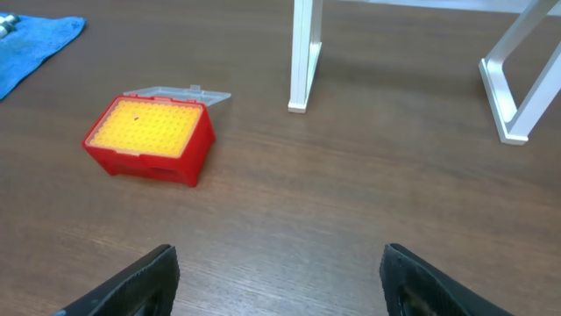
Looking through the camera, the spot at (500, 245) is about 29.3cm away.
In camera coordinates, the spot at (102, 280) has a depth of 28.8cm.
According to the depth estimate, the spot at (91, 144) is 31.5cm from the camera.
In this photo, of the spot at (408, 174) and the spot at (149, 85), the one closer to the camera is the spot at (408, 174).
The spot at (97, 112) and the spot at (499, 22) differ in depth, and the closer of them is the spot at (97, 112).
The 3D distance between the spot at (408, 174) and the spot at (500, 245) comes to 11.3cm.
